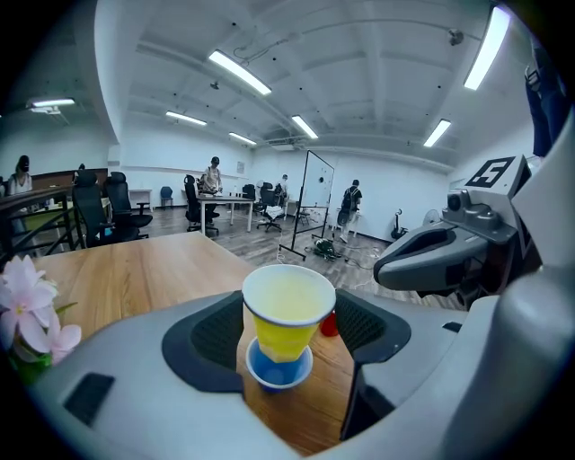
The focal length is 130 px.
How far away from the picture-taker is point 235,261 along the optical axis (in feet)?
1.479

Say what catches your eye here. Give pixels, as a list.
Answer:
- wooden table (136, 275)
- yellow cup (287, 311)
- blue cup (278, 368)

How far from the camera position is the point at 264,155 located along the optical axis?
19.178 ft

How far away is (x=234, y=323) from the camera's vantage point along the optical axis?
2.67 inches

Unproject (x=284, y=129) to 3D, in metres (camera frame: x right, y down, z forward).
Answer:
(-0.103, -3.802, 4.626)

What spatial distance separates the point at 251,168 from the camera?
249.74 inches

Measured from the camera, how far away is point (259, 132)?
197.08 inches

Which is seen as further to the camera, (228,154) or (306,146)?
(228,154)

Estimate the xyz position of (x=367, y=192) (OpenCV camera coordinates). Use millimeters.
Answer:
(2621, -1133, 4006)

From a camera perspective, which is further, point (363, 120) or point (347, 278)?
point (363, 120)

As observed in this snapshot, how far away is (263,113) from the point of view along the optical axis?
141.70 inches

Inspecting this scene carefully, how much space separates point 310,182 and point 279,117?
3152 millimetres

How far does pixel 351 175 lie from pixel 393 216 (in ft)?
6.296

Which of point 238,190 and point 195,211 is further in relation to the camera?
point 238,190

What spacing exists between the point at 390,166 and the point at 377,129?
1.275 m

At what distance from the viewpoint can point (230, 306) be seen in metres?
0.066

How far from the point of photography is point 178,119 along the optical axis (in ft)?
10.018

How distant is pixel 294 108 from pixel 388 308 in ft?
15.799
